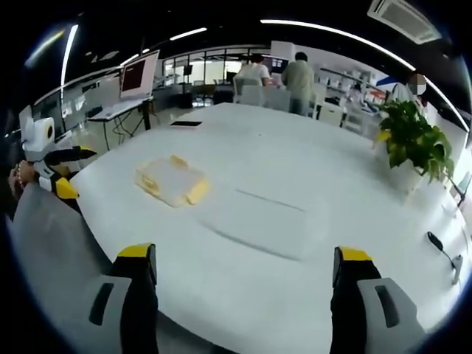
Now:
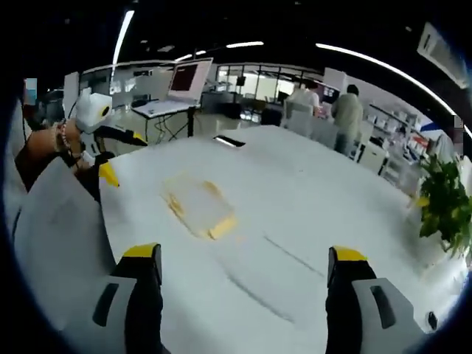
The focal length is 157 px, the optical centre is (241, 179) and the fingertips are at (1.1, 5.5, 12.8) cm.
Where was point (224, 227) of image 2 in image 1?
[200, 191]
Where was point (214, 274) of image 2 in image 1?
[201, 234]
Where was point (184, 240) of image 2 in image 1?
[165, 214]
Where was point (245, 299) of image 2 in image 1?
[237, 248]
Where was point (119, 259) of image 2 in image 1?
[113, 259]
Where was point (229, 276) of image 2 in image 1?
[215, 231]
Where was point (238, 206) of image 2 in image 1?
[208, 171]
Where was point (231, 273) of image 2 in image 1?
[216, 229]
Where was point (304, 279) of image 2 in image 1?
[288, 218]
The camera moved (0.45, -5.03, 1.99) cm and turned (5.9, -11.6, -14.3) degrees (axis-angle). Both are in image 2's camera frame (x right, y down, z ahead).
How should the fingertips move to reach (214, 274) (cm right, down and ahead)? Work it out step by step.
In image 1: (201, 234)
Lens distortion: too large to triangulate
Estimated depth ~ 21.1 cm
Right of the camera ~ -4.2 cm
Down from the camera ~ 15.0 cm
From the fingertips = (right, down, depth) - fingertips = (-4.2, 15.0, 21.1) - (1.1, 5.5, 12.8) = (-5.3, 9.5, 8.3) cm
Would closing now pinch that exact spot? no
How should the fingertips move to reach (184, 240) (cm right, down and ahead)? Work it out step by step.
In image 1: (165, 214)
Lens distortion: too large to triangulate
Estimated depth ~ 25.4 cm
Right of the camera ~ -10.4 cm
Down from the camera ~ 11.1 cm
From the fingertips = (right, down, depth) - fingertips = (-10.4, 11.1, 25.4) - (1.1, 5.5, 12.8) = (-11.5, 5.6, 12.6) cm
Would closing now pinch that exact spot? no
